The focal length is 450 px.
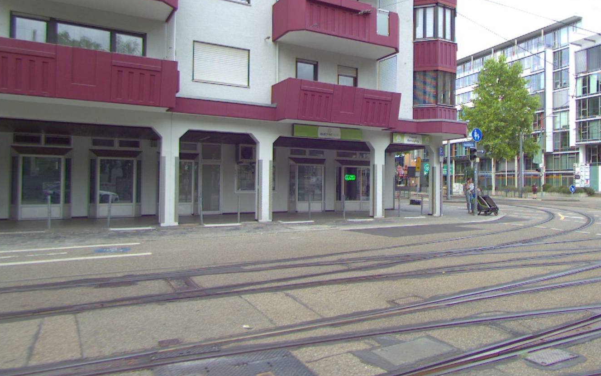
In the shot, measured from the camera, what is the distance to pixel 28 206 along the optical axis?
15.7 meters

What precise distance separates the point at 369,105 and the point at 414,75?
4.17 meters

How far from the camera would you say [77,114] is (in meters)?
13.0

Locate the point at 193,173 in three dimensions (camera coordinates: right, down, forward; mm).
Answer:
(-4438, -574, 18767)

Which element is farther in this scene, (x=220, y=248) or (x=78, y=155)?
(x=78, y=155)

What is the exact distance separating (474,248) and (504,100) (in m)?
42.3

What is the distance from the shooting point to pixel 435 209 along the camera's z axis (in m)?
19.5

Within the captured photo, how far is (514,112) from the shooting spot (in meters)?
45.8

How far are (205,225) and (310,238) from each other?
4.31m

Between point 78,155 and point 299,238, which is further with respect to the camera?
point 78,155

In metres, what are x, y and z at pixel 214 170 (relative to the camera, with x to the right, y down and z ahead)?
(-3.63, -0.73, 19.10)

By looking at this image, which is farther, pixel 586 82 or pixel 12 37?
pixel 586 82

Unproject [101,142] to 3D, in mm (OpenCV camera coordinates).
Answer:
(-7409, -1647, 16945)

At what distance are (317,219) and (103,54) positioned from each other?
7960 mm

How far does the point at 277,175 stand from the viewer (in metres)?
20.3

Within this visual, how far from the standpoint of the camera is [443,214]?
56.8 feet

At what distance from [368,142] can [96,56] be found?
1022cm

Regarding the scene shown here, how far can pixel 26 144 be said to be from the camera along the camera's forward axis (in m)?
15.7

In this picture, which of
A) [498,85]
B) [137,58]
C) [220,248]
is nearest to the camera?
[220,248]

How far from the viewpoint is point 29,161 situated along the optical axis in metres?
15.7

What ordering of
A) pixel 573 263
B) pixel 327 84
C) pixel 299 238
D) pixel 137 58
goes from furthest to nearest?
pixel 327 84
pixel 137 58
pixel 299 238
pixel 573 263

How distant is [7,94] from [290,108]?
7885 mm

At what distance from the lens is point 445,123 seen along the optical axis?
18.1 m
